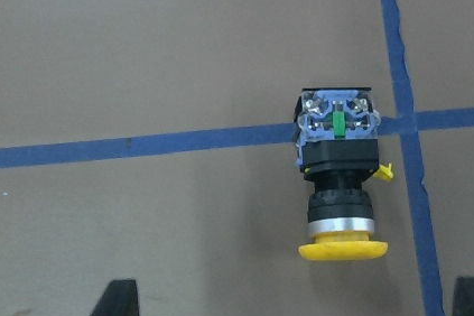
What is the up/down distance the TCP must travel in the tool frame to align with the button @ (337, 180)?

1.8 centimeters up.

Project the fingertip-to-button @ (337, 180) vector onto the approach axis: how long is it?
(1) 4.7 centimeters (2) 2.9 centimeters (3) 12.2 centimeters (4) 7.6 centimeters

4

Give me the side offset to the button @ (337, 180), measured from the fingertips.
(1) 2.2 centimeters right (2) 2.2 centimeters left

1

